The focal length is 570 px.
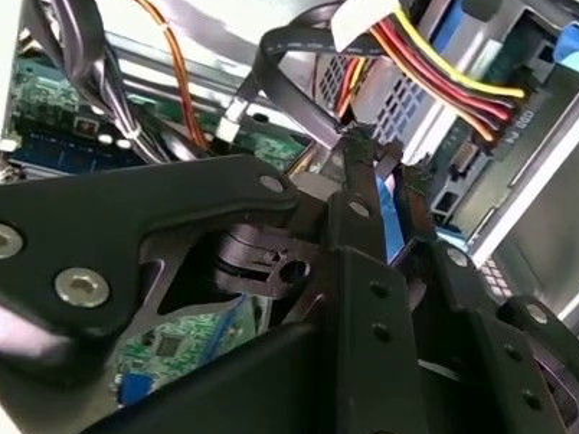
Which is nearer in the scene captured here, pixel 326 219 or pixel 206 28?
pixel 326 219

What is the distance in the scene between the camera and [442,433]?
7.8 cm

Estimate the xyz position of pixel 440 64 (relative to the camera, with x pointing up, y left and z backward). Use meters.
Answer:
(0.043, -0.043, -0.159)

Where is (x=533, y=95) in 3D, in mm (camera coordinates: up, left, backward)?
(33, -67, -152)

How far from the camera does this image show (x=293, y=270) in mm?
114

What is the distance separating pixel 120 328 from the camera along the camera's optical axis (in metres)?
0.070

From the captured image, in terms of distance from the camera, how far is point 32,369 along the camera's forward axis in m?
0.069

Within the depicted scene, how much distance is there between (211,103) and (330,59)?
0.071 metres

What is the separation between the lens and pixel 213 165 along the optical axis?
10.9 centimetres

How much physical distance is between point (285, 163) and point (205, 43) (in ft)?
0.254

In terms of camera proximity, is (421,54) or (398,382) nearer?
(398,382)

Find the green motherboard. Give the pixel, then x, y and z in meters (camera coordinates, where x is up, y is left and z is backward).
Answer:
(183, 345), at (-0.092, 0.075, -0.416)

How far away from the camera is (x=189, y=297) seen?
0.105 metres

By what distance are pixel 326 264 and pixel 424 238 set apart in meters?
0.039

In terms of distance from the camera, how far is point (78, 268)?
0.074 metres

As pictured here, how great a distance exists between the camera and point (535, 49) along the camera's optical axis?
154 millimetres

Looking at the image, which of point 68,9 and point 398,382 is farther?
point 68,9

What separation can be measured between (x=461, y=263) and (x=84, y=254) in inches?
3.13
